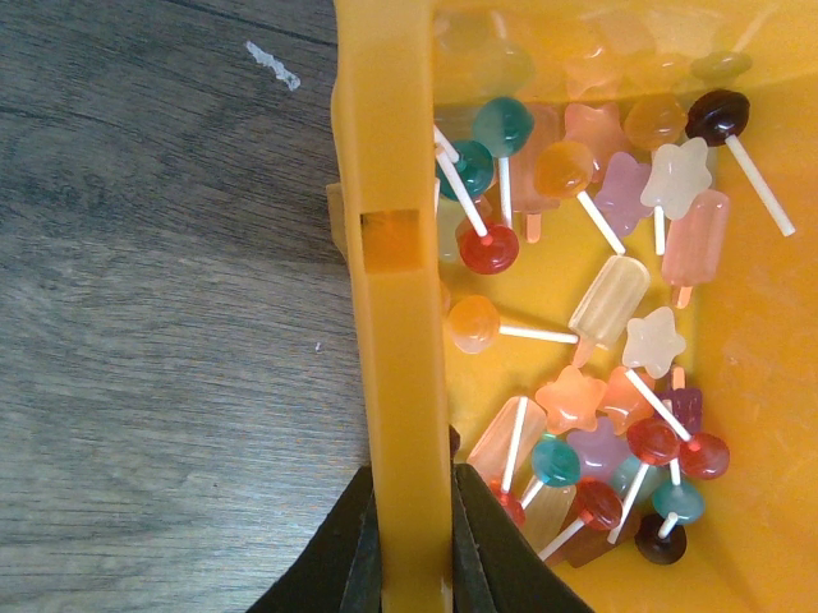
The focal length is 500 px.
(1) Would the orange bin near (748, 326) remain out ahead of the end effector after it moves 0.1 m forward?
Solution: no
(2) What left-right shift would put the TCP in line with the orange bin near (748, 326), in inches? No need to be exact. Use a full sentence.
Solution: The left-right offset of the orange bin near (748, 326) with respect to the end effector is 4 in right.
